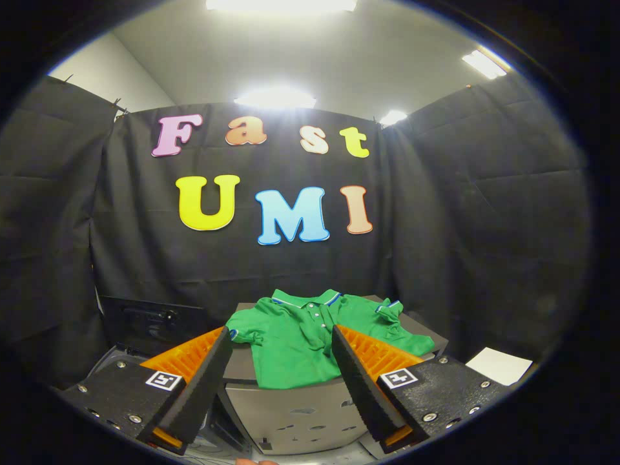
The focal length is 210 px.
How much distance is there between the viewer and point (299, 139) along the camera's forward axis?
113.5 centimetres

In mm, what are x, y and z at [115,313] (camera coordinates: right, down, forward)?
(-557, 269, 369)

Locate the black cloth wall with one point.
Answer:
[480,226]

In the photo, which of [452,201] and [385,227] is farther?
[385,227]

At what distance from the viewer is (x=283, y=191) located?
1.08m

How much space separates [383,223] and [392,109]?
2.46 meters

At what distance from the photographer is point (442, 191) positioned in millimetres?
930

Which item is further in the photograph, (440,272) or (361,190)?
(361,190)

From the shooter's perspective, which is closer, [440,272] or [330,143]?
[440,272]

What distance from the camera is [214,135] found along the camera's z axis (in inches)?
38.61

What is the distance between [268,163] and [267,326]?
96.3 centimetres

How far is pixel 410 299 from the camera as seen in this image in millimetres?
1019

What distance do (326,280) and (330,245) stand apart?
0.21 m

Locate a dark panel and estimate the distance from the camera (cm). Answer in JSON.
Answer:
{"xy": [150, 323], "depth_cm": 40.0}

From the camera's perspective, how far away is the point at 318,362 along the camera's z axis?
0.24m

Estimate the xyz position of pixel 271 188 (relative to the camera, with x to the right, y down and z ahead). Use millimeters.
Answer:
(-194, -261, 1061)

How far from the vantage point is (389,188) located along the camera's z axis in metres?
1.23

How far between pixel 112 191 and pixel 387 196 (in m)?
1.53

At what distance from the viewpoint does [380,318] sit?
38.2cm
